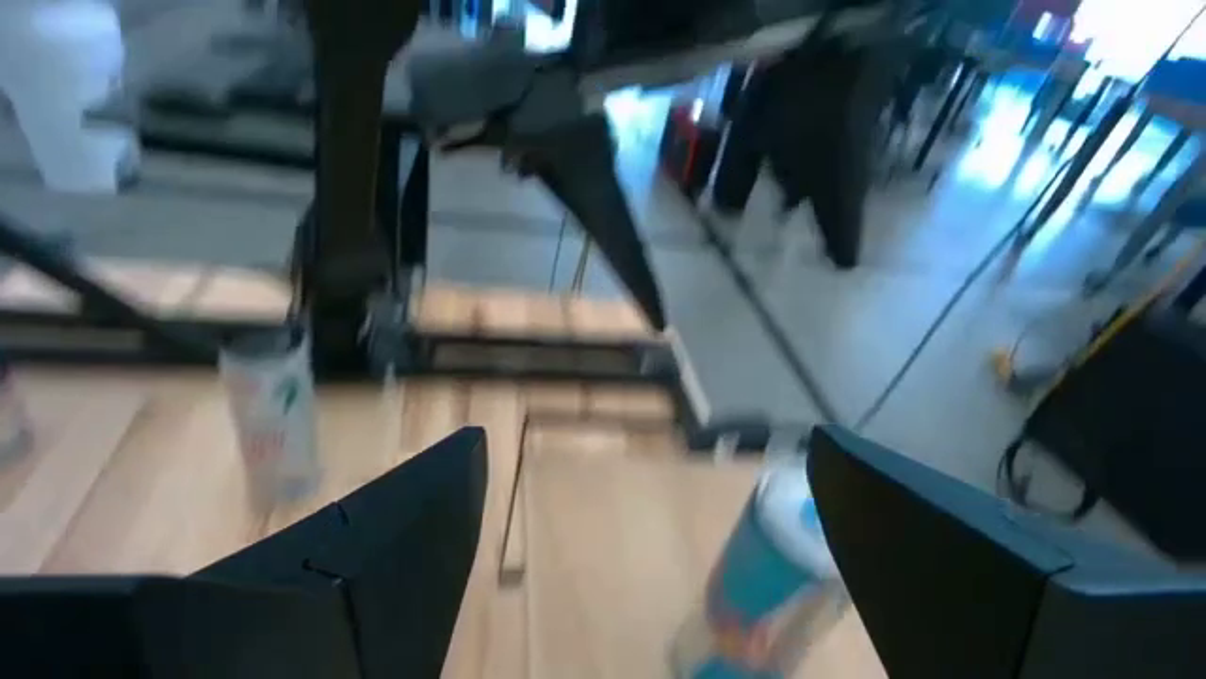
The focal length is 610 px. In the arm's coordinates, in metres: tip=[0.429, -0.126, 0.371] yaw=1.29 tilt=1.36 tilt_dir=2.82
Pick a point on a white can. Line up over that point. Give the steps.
White can: at (266, 359)
Spot straight below the gripper: below the image
Offset right in the image ≈ -0.203 m
Offset up in the image ≈ 0.265 m
Image right, in the arm's axes = (cos(yaw), sin(yaw)) = (cos(1.29), sin(1.29)) = (0.277, 0.961)
Image up, in the arm's axes = (-sin(yaw), cos(yaw)) = (-0.961, 0.277)
Move = offset right * image right + offset up * image up = -0.203 * (0.277, 0.961) + 0.265 * (-0.961, 0.277) = (-0.311, -0.122) m
Target = tip + move = (0.429, -0.126) + (-0.311, -0.122) = (0.118, -0.248) m
Distance to move = sqrt((-0.311)^2 + (-0.122)^2) = 0.334 m
Lined up to begin with (within 0.02 m)? 0.334 >= 0.02, so no
